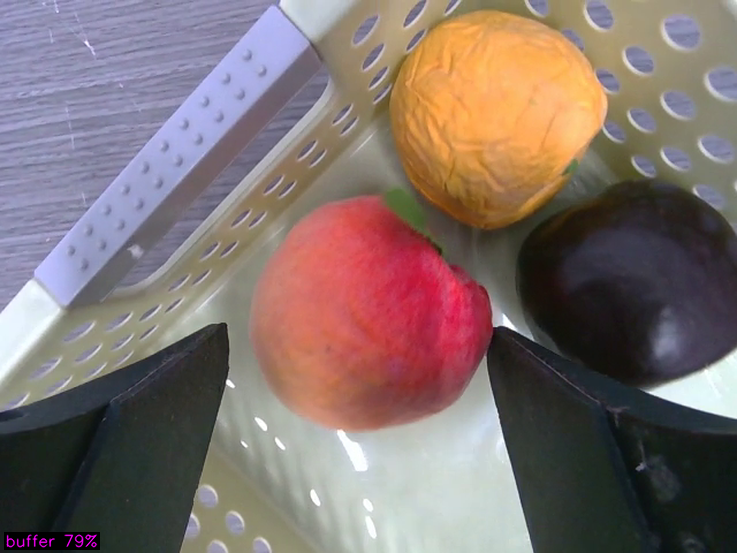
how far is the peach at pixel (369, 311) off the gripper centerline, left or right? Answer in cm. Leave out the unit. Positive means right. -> 0.4
